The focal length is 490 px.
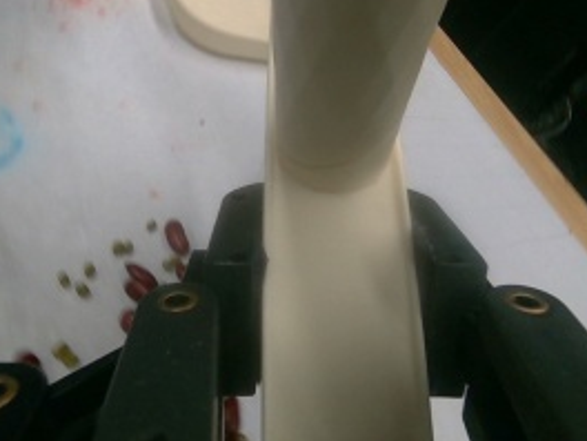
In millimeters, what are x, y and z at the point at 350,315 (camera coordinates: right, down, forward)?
(9, 16, 82)

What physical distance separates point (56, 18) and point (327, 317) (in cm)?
27.3

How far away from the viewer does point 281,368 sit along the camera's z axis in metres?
0.077

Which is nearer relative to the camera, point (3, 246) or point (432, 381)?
point (432, 381)

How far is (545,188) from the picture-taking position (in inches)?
16.71

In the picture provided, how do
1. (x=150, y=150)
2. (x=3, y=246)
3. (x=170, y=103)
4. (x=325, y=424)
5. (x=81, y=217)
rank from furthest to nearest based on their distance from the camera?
(x=170, y=103) → (x=150, y=150) → (x=81, y=217) → (x=3, y=246) → (x=325, y=424)

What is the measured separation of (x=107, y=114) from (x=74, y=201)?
6.0cm

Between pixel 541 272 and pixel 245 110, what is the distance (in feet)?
0.728

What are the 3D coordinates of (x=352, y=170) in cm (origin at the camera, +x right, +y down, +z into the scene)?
(1.2, -1.0, 9.6)

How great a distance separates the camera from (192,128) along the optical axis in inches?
10.46

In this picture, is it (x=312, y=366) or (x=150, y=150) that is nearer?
(x=312, y=366)

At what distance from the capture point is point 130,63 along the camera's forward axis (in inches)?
10.88

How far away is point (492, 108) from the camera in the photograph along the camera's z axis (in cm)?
48.8

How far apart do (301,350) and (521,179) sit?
0.364 m

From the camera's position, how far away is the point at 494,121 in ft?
1.530

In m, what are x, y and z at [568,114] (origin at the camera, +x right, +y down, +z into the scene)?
(0.951, -0.367, 1.673)

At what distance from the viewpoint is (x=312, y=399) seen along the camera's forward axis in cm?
7.5

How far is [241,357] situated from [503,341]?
0.040m

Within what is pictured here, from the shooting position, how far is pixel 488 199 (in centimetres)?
35.0

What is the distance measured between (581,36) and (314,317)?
1599mm

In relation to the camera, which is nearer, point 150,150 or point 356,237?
point 356,237

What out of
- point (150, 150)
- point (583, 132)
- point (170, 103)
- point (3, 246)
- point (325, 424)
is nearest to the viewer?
point (325, 424)

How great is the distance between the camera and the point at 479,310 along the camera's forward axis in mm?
76
